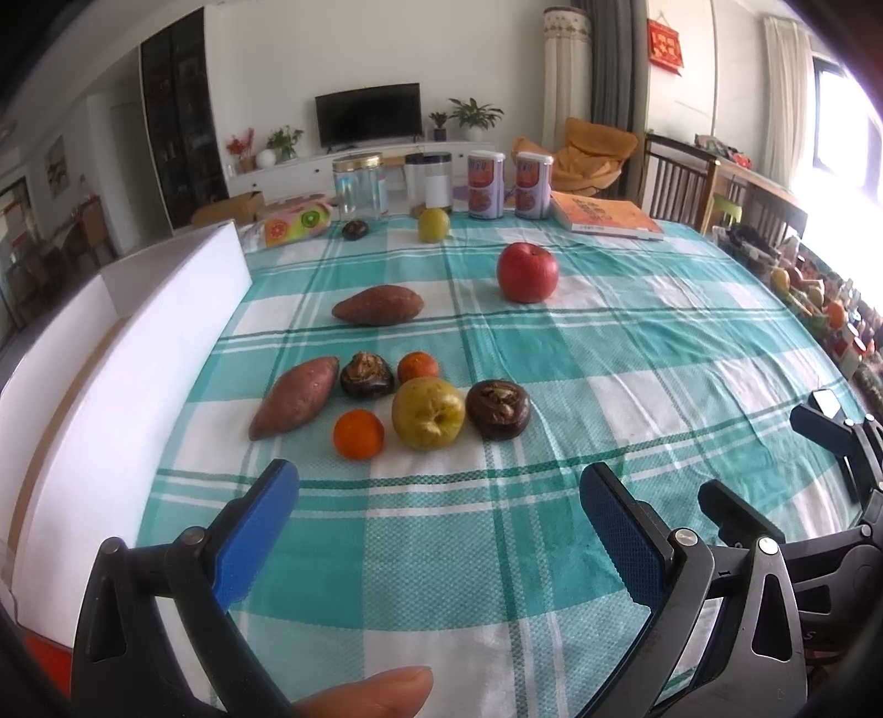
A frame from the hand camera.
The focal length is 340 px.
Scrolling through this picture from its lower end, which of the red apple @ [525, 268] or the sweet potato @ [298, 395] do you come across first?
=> the sweet potato
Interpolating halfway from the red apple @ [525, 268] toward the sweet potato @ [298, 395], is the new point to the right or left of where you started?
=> left
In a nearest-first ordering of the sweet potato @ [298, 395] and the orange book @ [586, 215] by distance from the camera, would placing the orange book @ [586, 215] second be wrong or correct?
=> correct
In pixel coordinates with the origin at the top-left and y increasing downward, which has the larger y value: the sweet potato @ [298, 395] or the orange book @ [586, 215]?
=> the sweet potato
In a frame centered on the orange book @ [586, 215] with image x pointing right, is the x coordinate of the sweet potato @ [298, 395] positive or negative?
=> negative
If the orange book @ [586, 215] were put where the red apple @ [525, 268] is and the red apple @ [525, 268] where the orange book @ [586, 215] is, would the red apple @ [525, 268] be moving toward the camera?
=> no
